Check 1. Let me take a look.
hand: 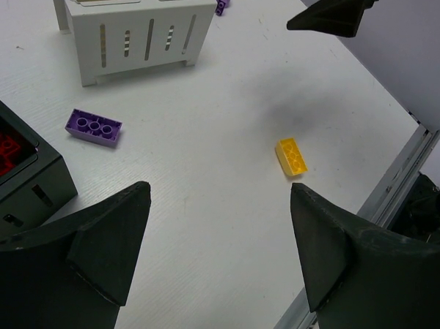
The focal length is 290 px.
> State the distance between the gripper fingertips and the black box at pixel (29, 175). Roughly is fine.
0.18 m
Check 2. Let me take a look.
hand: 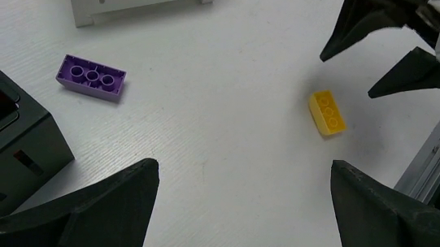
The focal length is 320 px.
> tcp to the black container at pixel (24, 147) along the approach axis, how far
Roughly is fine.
0.05 m
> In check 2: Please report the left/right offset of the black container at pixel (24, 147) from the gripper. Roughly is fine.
left: 0.16 m
